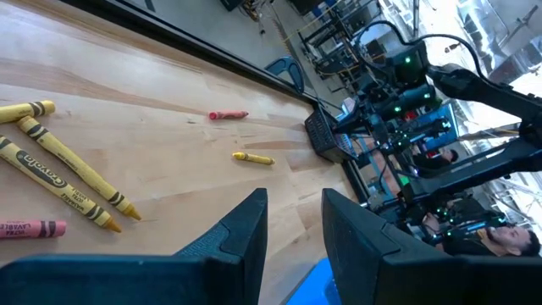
[request] Sideways bump of the yellow crayon at column 30, row 126 with the gripper: trailing edge is right or left, camera view?
[reply] right
[request] If a spotlight crossed the photo starting at the right edge, would it light the yellow crayon at column 30, row 126 after or before lighting the centre?
[reply] after
